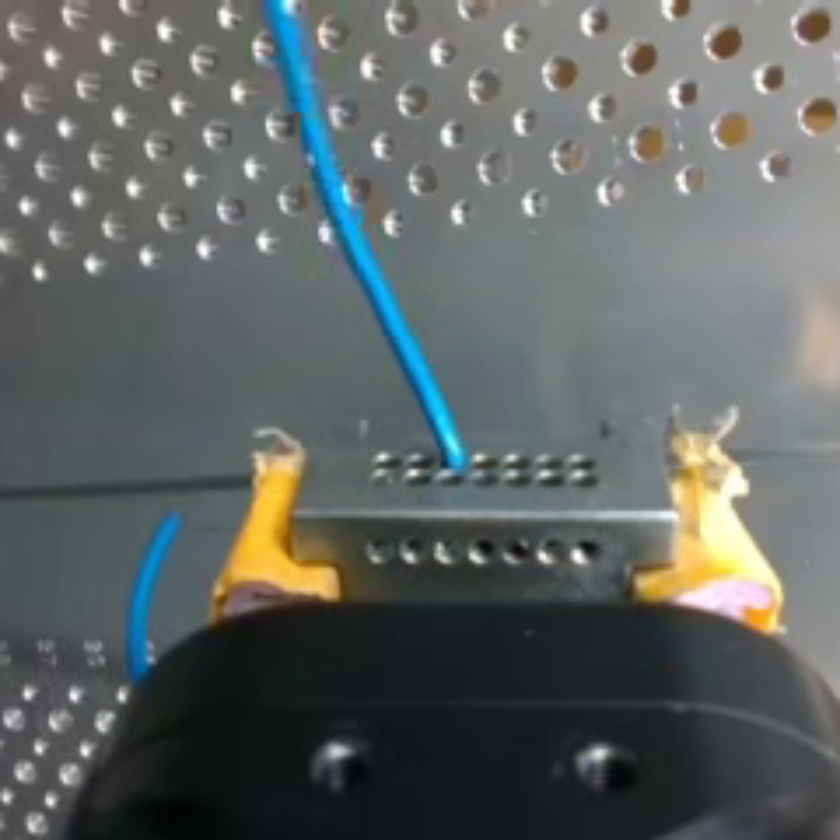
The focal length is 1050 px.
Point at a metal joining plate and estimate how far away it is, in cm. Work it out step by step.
Location: (537, 523)
Endpoints: (295, 527), (673, 518)
Span in pixels = sqrt((673 - 295)^2 + (527 - 518)^2) = 378 px
Physical span: about 4.4 cm
Distance from the camera = focal length * physical span / span in pixels = 1050 * 4.4 / 378 = 12.2 cm
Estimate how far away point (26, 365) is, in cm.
34.1
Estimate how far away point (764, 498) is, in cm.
27.6
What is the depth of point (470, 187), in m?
0.284
